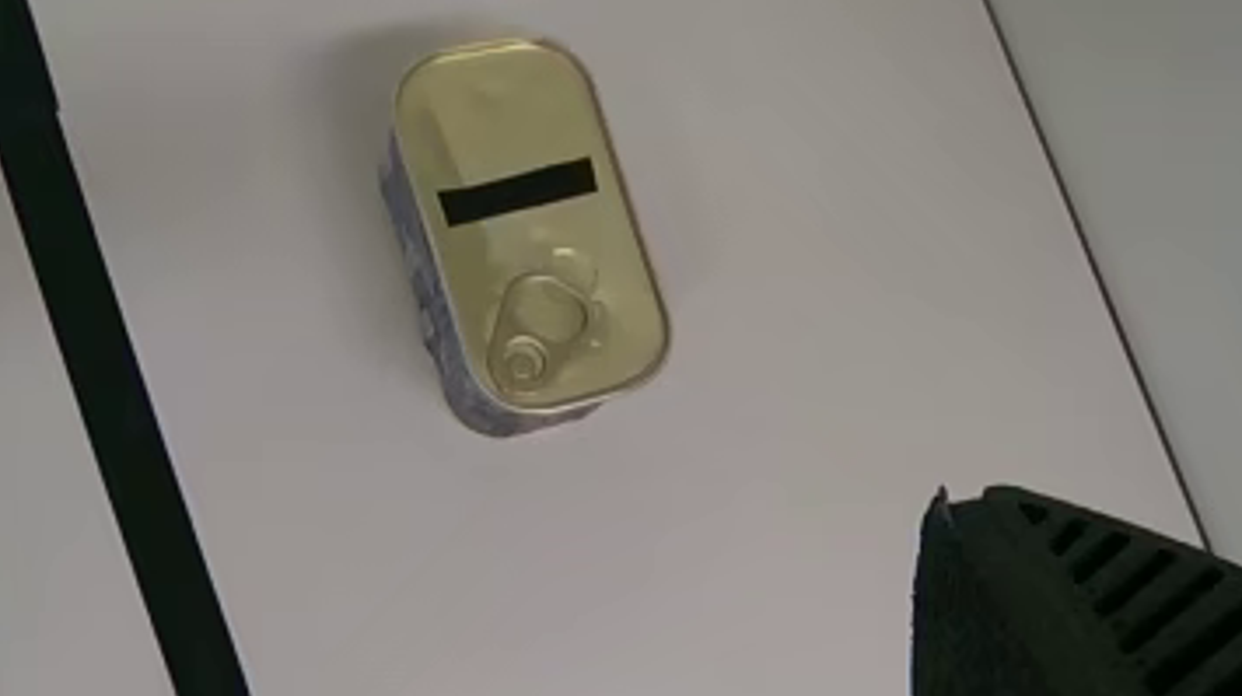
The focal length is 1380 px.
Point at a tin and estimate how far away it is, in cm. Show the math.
Position in the image: (530, 218)
Edge pixels: (452, 47), (576, 419)
Size in the image = √((576 − 452)² + (419 − 47)²) = 392 px
Physical size ≈ 10.4 cm
Distance = focal length × physical size ÷ size in the image = 1380 × 10.4 ÷ 392 = 36.6 cm
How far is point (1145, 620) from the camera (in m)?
0.093
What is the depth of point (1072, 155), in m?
0.456
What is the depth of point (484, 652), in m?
0.382
